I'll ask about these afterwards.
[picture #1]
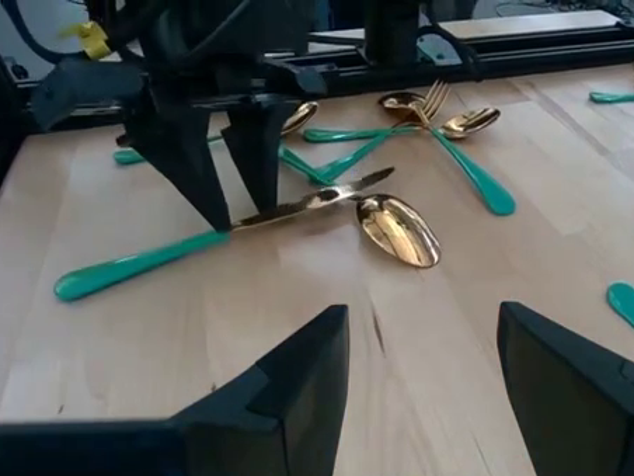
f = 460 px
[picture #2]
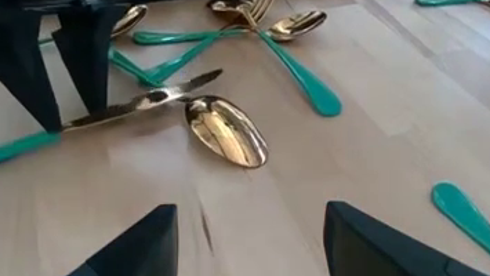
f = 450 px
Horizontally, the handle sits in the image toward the right.
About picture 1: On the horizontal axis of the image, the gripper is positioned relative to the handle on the left.
